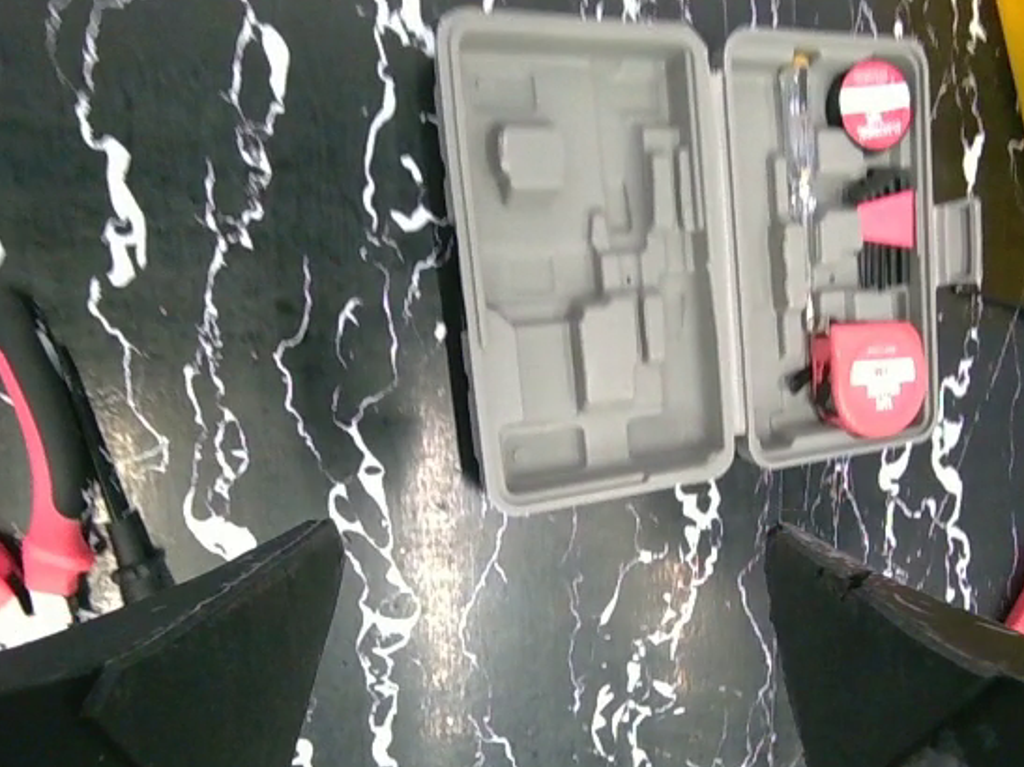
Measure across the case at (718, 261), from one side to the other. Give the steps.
Actual size ≈ 19.0 cm
Opposite edges: (693, 33), (740, 451)
Size in pixels = √((740 - 693)² + (451 - 33)²) = 421 px
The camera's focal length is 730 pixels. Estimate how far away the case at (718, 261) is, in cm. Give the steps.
Depth = focal length · actual size / size in pixels = 730 · 19.0 / 421 = 32.9 cm
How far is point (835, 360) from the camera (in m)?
0.36
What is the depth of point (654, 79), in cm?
33.1
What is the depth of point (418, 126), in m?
0.30
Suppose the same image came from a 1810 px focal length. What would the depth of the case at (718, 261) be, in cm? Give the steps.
Depth = focal length · actual size / size in pixels = 1810 · 19.0 / 421 = 81.7 cm
